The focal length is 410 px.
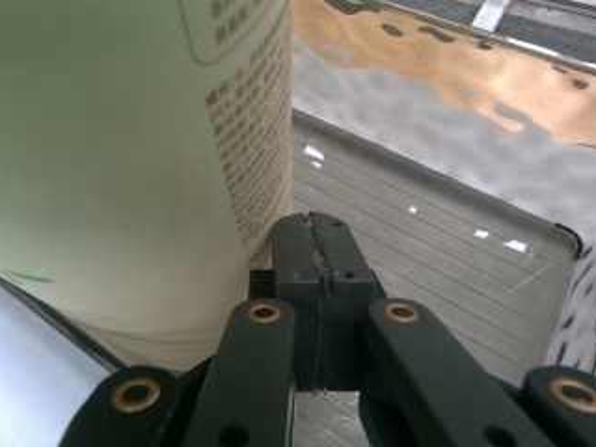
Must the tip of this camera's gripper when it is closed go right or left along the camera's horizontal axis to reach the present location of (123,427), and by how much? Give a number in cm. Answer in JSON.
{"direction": "left", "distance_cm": 2.3}

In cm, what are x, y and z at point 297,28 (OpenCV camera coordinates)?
(-0.1, -8.8, 18.3)

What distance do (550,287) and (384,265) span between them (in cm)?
6.9

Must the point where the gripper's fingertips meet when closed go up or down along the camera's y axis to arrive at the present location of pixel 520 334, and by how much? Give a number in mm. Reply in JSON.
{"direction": "down", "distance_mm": 38}

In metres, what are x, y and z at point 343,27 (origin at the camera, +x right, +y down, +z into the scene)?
(0.019, -0.082, 0.170)

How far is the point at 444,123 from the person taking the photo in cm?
18.2

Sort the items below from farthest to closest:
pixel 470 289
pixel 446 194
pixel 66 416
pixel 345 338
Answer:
pixel 446 194 > pixel 470 289 > pixel 66 416 > pixel 345 338

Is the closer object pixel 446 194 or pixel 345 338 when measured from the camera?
pixel 345 338

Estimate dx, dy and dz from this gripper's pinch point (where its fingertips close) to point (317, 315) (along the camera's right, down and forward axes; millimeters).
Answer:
(2, 12, -33)

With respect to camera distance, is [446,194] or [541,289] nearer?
[541,289]

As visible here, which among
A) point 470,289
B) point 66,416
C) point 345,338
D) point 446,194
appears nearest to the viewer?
point 345,338

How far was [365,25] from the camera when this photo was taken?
163 mm

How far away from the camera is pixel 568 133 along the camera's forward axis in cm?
15.8

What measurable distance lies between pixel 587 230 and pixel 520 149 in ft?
0.158

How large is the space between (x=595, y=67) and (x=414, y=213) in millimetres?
84

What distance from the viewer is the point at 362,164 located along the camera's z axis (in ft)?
0.679

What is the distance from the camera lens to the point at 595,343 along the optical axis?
0.460 ft

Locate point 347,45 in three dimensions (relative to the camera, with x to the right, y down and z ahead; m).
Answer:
(0.021, -0.077, 0.176)

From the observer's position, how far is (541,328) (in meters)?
0.169

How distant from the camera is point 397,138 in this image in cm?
20.4

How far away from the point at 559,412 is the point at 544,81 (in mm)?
130

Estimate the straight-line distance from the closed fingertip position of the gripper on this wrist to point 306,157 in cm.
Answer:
10.5

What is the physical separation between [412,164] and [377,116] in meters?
0.030

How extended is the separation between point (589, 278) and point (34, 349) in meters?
0.228

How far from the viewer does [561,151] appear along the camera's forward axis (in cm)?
16.4

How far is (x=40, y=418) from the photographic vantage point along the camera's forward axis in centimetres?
15.0

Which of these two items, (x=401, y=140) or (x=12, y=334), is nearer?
(x=12, y=334)
